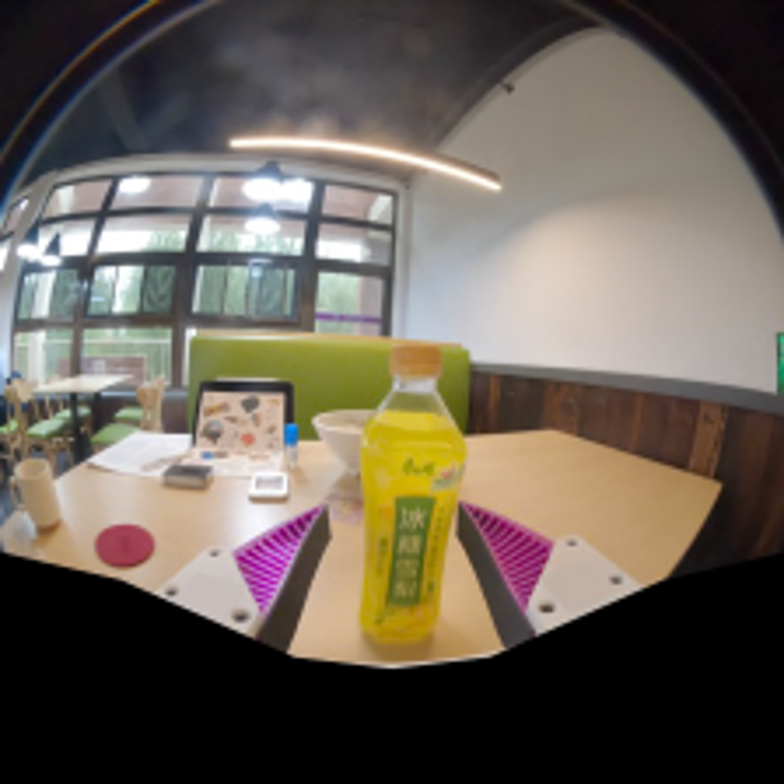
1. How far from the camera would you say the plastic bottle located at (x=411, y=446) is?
15.7 cm
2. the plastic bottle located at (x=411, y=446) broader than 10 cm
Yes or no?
No
